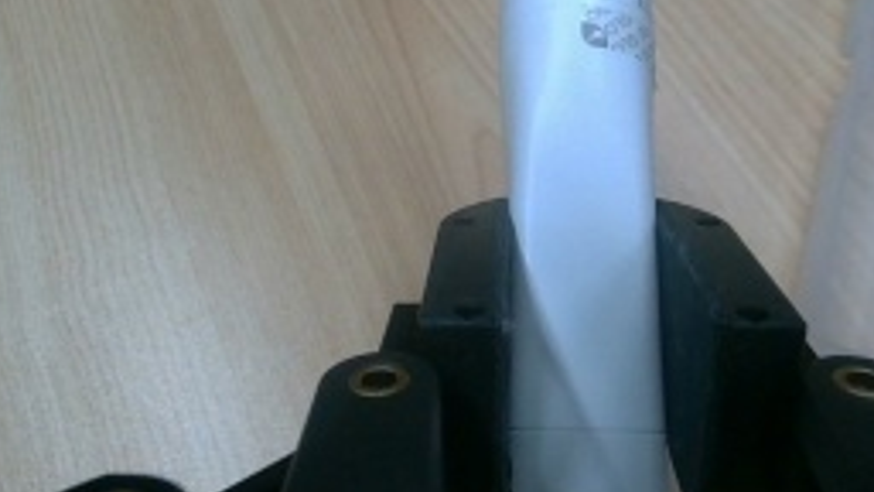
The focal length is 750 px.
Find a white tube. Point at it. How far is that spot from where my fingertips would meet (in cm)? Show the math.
Where the fingertips would meet: pixel (562, 275), depth ≈ 11.2 cm
White tube: pixel (585, 234), depth ≈ 9.7 cm
Forward = object depth − fingertip depth = 9.7 − 11.2 = -1.5 cm
Right of the fingertips ≈ 0.2 cm
Down from the fingertips ≈ -0.6 cm
Distance = √(forward² + right² + down²) = √((-1.5)² + 0.2² + (-0.6)²) = 1.6 cm
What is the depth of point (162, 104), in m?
0.18
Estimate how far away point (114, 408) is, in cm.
14.7
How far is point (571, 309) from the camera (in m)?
0.09
